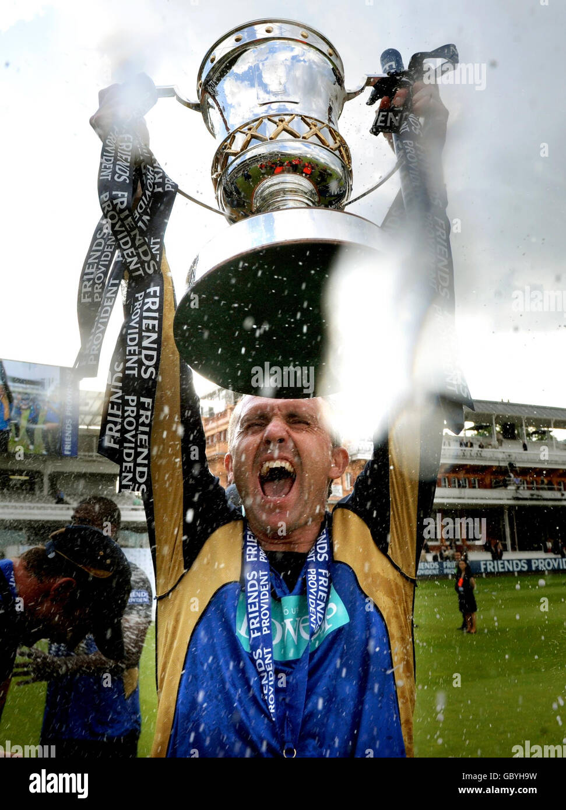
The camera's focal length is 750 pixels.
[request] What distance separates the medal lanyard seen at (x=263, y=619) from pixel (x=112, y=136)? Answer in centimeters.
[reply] 75.6 cm.
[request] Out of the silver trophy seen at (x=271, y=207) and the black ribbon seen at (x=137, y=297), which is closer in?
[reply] The silver trophy.
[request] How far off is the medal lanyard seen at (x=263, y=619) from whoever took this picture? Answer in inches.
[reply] 45.3 in.
